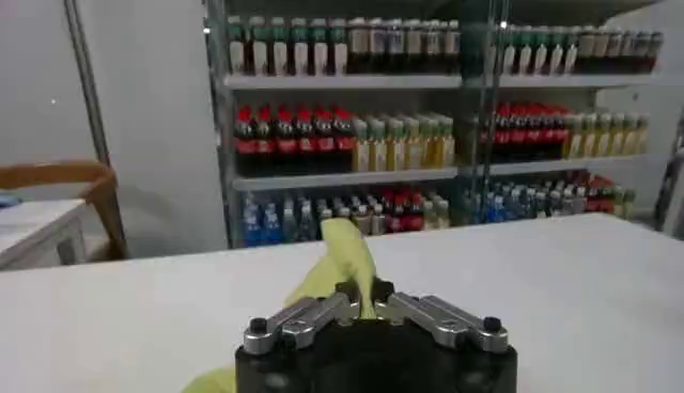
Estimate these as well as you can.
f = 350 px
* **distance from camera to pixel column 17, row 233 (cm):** 69
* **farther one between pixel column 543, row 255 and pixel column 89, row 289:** pixel column 543, row 255
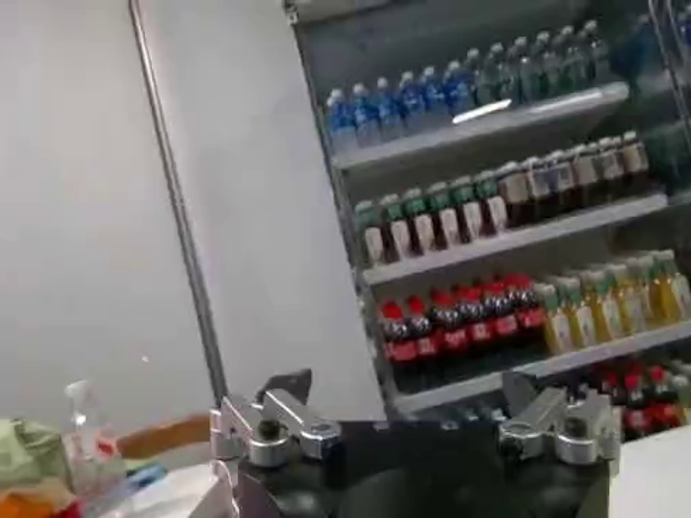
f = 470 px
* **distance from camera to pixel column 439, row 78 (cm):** 134
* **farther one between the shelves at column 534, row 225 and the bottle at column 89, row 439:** shelves
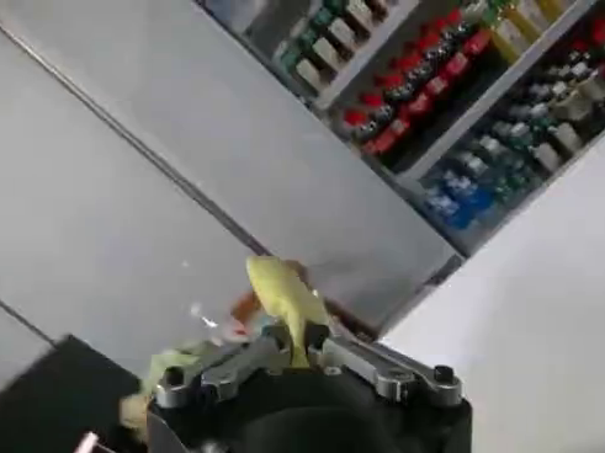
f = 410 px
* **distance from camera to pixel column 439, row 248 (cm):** 198
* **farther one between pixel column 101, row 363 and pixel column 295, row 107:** pixel column 295, row 107
